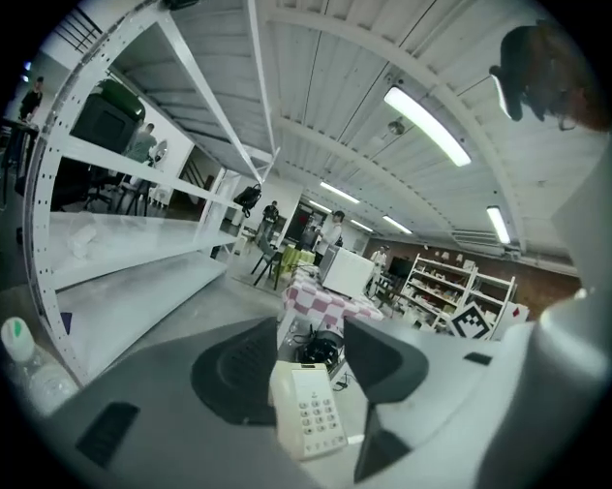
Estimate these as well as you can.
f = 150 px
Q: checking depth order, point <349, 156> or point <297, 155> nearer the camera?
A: point <349, 156>
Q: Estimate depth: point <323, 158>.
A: roughly 3.30 meters
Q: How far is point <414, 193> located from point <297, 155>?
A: roughly 3.17 meters
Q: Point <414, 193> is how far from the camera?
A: roughly 2.77 meters
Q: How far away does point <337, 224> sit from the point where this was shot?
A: roughly 2.81 meters
